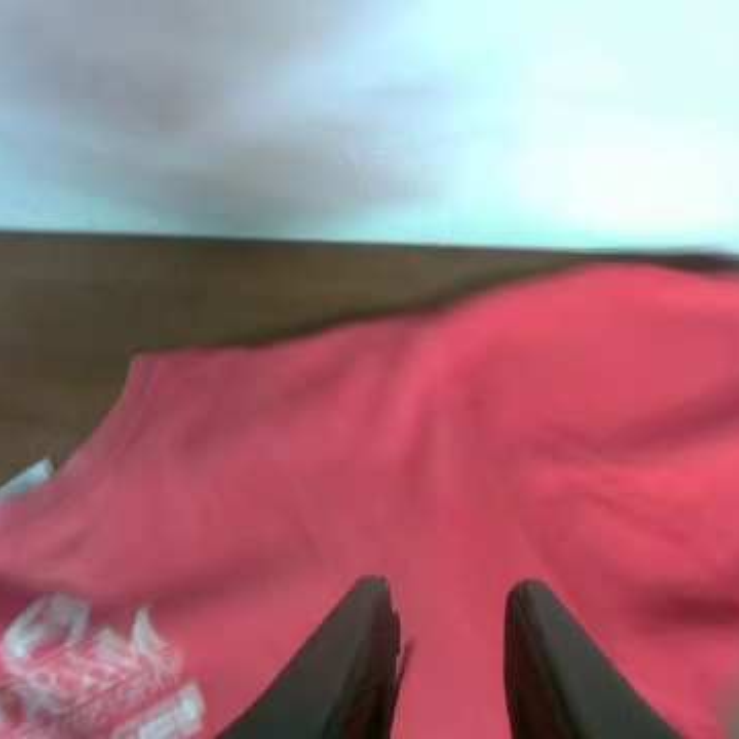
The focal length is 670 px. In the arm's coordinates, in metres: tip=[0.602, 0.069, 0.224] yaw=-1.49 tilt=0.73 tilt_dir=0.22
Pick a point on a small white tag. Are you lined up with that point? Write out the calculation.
Small white tag: at (31, 479)
Where the gripper would land, going straight down: (507, 583)
Offset right in the picture: about -0.255 m
Offset up in the picture: about 0.049 m
Picture right, in the arm's axes = (cos(yaw), sin(yaw)) = (cos(-1.49), sin(-1.49)) = (0.081, -0.997)
Picture up, in the arm's axes = (-sin(yaw), cos(yaw)) = (0.997, 0.081)
Move = offset right * picture right + offset up * picture up = -0.255 * (0.081, -0.997) + 0.049 * (0.997, 0.081) = (0.028, 0.258) m
Goal = tip + move = (0.602, 0.069) + (0.028, 0.258) = (0.630, 0.327) m
Length of the move = sqrt(0.028^2 + 0.258^2) = 0.260 m
Lined up (within 0.02 m)? 0.260 >= 0.02, so no
